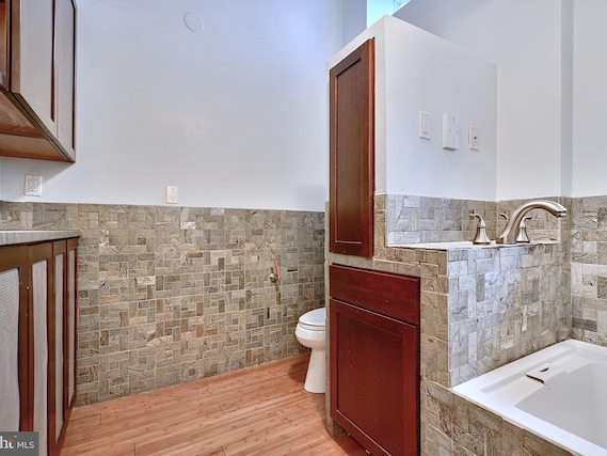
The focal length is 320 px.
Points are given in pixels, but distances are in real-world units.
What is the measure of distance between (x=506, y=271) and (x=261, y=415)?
4.96 ft

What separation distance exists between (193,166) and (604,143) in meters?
2.38

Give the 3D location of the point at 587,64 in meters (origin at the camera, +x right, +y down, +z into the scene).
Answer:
(1.48, -0.85, 1.64)

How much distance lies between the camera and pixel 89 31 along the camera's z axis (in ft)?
6.34

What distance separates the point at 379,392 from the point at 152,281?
1547 millimetres

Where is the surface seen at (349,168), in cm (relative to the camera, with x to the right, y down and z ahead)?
(23, -30, 159)

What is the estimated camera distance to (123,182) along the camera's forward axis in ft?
6.63

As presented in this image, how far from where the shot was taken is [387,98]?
1.42 metres

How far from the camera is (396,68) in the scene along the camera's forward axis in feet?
4.73

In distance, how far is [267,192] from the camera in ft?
8.29

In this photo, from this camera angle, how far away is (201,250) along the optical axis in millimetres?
2241

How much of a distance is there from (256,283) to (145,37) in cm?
185

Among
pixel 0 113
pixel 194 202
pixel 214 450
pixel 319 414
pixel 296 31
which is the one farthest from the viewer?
pixel 296 31

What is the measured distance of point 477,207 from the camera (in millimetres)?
1803

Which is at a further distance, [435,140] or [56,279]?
[435,140]

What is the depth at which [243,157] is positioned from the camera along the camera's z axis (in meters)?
2.43

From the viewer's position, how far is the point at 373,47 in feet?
4.79

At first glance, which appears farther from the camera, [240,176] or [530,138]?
[240,176]

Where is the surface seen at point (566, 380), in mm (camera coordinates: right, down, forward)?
(1097, 634, 1307)

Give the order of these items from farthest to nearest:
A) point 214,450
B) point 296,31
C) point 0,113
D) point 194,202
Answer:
1. point 296,31
2. point 194,202
3. point 214,450
4. point 0,113

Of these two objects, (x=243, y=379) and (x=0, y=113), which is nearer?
(x=0, y=113)

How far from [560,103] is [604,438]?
5.11 ft

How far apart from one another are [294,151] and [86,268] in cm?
171
